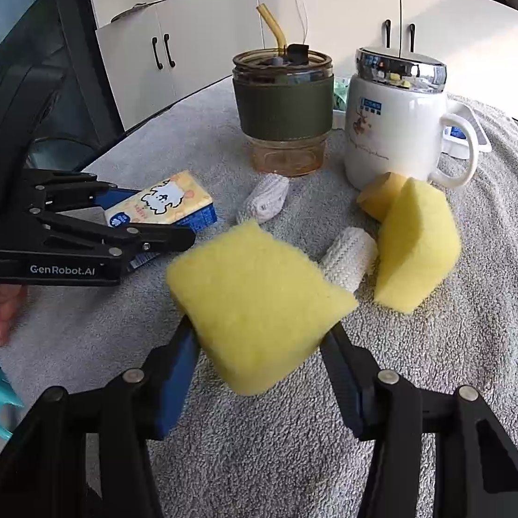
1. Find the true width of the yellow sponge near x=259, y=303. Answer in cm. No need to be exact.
6 cm.
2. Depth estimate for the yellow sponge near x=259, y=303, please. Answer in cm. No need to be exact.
10 cm.
